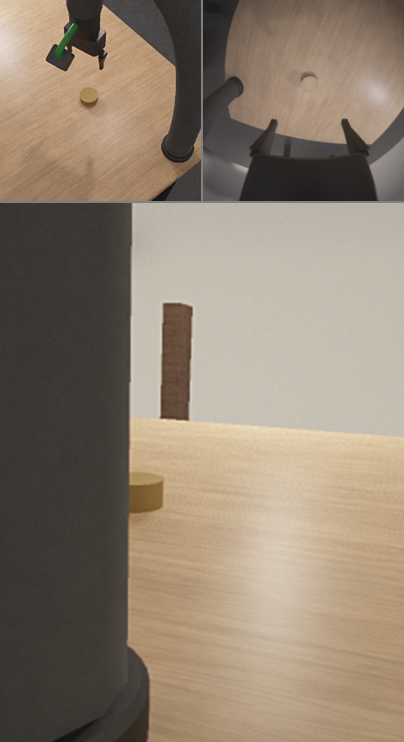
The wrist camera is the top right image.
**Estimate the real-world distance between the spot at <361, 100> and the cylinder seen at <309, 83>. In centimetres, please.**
~24.9 centimetres

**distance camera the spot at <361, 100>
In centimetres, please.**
~36.3 centimetres

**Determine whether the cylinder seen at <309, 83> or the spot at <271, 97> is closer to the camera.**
the cylinder seen at <309, 83>

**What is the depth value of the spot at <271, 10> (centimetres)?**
~18.7 centimetres

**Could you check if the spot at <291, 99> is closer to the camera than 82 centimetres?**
yes

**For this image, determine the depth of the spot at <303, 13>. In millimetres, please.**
~200 millimetres

